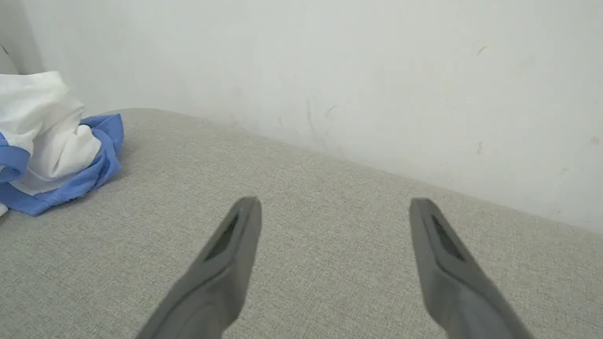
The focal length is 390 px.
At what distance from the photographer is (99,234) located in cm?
33.7

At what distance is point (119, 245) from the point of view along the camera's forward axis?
0.33 meters

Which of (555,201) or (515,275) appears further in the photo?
(555,201)

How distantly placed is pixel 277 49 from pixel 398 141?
0.755 feet

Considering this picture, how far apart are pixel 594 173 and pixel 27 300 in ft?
1.89

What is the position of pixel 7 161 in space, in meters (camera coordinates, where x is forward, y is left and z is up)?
(0.343, 0.246, 0.007)

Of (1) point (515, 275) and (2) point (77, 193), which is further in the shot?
(2) point (77, 193)

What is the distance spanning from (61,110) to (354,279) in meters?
0.33

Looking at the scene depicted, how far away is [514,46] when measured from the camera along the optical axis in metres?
0.42

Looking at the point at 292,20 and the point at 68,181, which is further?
the point at 292,20

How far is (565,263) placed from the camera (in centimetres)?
31.1

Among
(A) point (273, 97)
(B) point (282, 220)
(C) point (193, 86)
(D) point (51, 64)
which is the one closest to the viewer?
(B) point (282, 220)

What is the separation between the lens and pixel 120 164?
43.6cm

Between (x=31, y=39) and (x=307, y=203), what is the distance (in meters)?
0.91

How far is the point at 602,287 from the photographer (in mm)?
286

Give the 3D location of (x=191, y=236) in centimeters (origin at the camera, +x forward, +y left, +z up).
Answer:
(33.0, 9.0, -5.5)

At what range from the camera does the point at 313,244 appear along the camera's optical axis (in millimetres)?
320

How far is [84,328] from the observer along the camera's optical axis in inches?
10.28

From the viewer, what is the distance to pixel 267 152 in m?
0.48

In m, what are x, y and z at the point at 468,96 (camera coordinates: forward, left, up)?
(0.476, -0.212, 0.093)

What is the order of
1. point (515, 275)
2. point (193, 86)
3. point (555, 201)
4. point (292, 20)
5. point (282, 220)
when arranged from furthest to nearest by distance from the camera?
point (193, 86) > point (292, 20) > point (555, 201) > point (282, 220) > point (515, 275)

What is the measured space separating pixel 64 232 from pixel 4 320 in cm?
8.5

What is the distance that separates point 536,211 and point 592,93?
0.18 metres
